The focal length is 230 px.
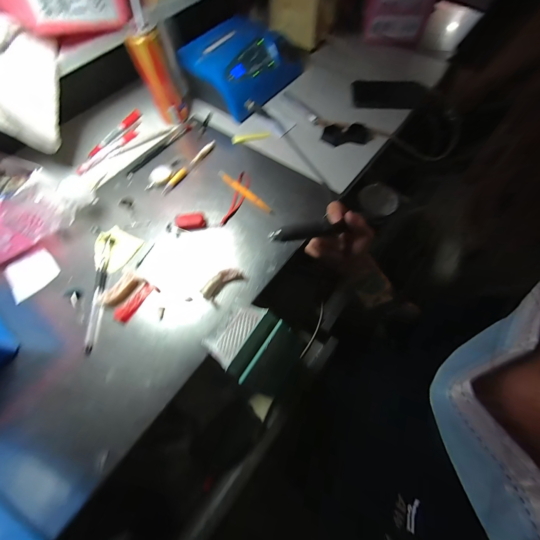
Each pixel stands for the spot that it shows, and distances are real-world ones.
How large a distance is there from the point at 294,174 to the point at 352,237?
0.18 metres

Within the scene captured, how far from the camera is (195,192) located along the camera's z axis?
16.12 inches

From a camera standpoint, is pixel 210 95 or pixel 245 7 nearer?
pixel 210 95

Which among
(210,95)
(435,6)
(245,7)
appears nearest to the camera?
(210,95)

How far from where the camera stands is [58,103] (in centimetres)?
35.8

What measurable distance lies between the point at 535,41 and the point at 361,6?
14.47 inches

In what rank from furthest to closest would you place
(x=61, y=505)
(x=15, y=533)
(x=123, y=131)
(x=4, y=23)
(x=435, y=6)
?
1. (x=435, y=6)
2. (x=123, y=131)
3. (x=4, y=23)
4. (x=61, y=505)
5. (x=15, y=533)

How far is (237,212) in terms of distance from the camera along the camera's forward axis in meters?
0.38

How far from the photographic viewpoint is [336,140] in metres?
0.44

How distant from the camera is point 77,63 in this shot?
1.215 ft

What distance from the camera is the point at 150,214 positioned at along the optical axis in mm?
390

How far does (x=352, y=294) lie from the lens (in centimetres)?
41.5

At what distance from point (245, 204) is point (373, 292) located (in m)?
0.27

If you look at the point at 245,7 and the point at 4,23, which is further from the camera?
the point at 245,7

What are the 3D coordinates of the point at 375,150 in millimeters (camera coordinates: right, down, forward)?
(208, -236, 458)

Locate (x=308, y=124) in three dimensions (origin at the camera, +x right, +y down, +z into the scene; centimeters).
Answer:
(7.9, -29.8, 47.8)

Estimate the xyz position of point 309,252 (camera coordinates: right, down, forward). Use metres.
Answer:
(0.062, -0.027, 0.365)

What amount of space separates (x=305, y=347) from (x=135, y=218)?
0.36 meters

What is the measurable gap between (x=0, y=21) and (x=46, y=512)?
64.0 centimetres

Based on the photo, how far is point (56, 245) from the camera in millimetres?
377

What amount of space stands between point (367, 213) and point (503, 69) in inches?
15.46

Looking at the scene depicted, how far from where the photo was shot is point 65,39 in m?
0.36

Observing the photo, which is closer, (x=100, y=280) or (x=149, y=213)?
(x=100, y=280)
